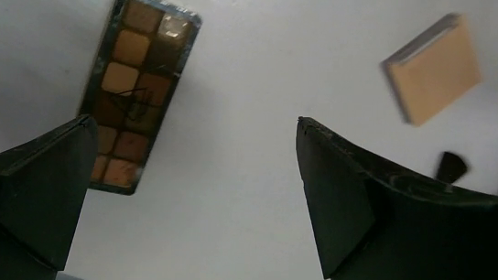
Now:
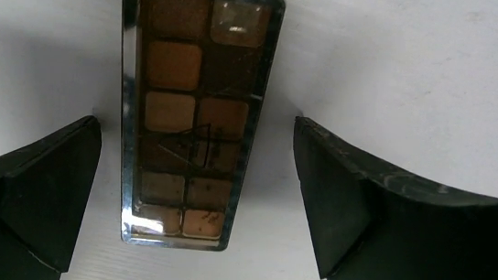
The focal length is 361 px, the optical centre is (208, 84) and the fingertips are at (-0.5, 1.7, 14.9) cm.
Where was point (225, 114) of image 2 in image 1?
[155, 85]
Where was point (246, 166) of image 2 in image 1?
[160, 126]
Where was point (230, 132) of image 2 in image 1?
[156, 98]
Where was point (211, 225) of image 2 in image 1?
[126, 175]
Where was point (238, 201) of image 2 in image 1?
[149, 155]
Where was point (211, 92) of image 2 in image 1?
[150, 69]
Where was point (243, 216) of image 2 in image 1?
[150, 168]
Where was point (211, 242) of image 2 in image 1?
[122, 189]
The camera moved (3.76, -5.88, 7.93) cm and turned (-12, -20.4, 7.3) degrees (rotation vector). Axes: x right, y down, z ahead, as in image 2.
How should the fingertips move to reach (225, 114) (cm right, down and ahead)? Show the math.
Same point in image 1: (155, 85)
Lens distortion: small
With the camera's turn undone = (155, 85) rotated by (12, 20.4, -7.3) degrees = (281, 6)
Disparity in y = 6 - 114 = -108 px
Pixels from centre = 6 - 84 = -78 px
Depth = (focal length * move down - pixels from centre * move ahead) / disparity = (361 * (-5.88) - (-78) * 7.93) / (-108) = (-2122.68 - (-618.54)) / (-108) = -1504.14 / (-108) = 13.9 cm
Right of the camera = (x - centre x) * depth / focal length = (225 - 208) * 13.9 / 361 = 0.7 cm
Down from the camera = (y - centre y) * depth / focal length = (114 - 84) * 13.9 / 361 = 1.2 cm
Offset = (right, down, depth) - fingertips = (0.7, 1.2, 13.9) - (-0.5, 1.7, 14.9) = (1.2, -0.5, -1.0) cm
Would closing now pinch that exact spot? maybe
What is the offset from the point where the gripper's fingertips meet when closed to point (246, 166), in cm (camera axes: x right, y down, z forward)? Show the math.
Same point in image 1: (160, 126)
Lens distortion: small
With the camera's turn undone = (160, 126) rotated by (12, 20.4, -7.3) degrees = (291, 47)
Disparity in y = 47 - 166 = -119 px
Pixels from centre = 47 - 84 = -37 px
Depth = (focal length * move down - pixels from centre * move ahead) / disparity = (361 * (-5.88) - (-37) * 7.93) / (-119) = (-2122.68 - (-293.41)) / (-119) = -1829.27 / (-119) = 15.4 cm
Right of the camera = (x - centre x) * depth / focal length = (246 - 208) * 15.4 / 361 = 1.6 cm
Down from the camera = (y - centre y) * depth / focal length = (166 - 84) * 15.4 / 361 = 3.5 cm
Offset = (right, down, depth) - fingertips = (1.6, 3.5, 15.4) - (-0.5, 1.7, 14.9) = (2.1, 1.8, 0.5) cm
Would closing now pinch that exact spot? maybe
